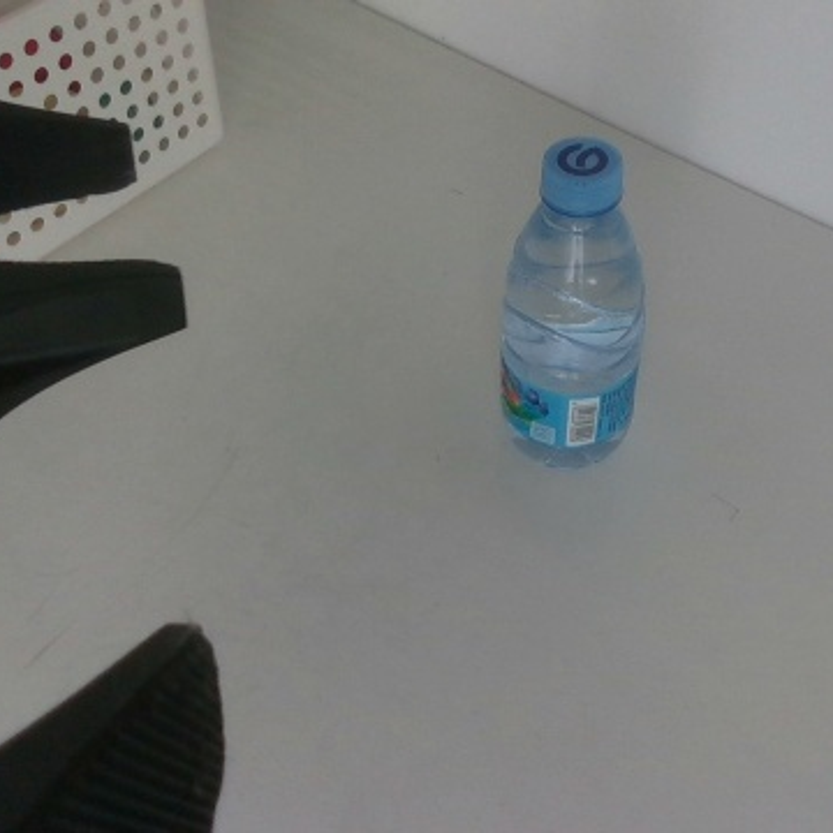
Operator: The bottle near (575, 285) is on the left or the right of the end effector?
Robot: right
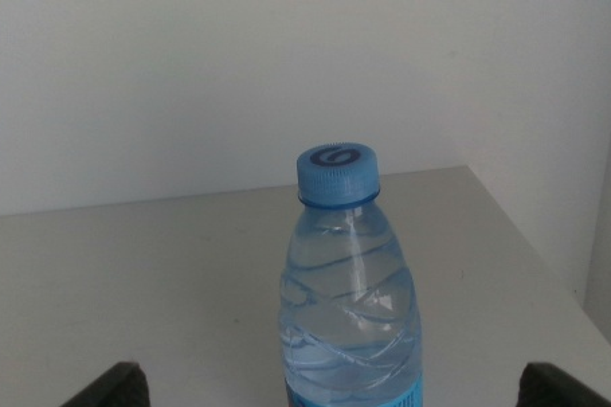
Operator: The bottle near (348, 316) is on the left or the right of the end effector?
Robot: right
